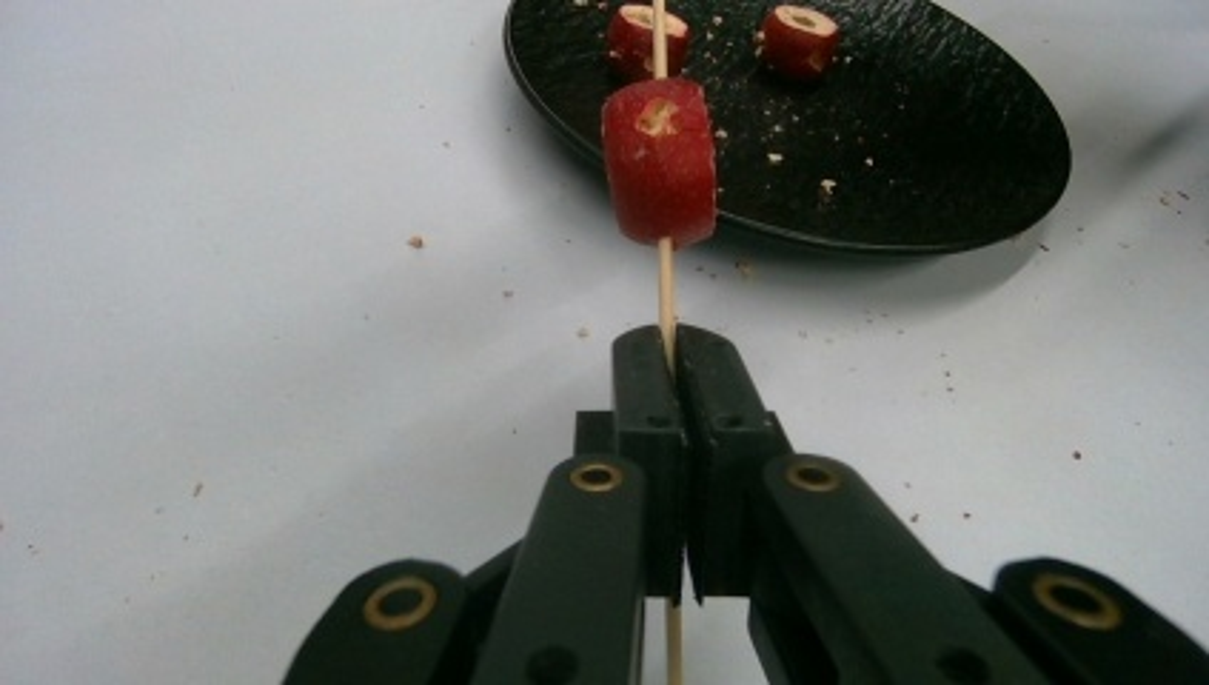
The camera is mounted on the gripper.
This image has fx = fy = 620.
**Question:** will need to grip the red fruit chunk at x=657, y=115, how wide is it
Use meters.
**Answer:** 0.015

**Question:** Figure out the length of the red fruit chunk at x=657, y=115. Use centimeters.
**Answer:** 2.2

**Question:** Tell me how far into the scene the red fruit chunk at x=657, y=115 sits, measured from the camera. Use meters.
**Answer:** 0.086

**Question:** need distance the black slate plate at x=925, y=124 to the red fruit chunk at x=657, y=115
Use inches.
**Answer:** 7.7

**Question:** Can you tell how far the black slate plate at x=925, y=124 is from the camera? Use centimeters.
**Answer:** 23.6

